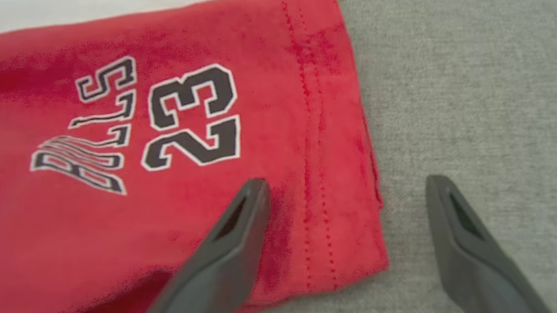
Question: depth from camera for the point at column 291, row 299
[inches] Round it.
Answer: About 4 inches.

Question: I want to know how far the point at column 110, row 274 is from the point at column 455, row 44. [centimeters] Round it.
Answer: About 14 centimeters.

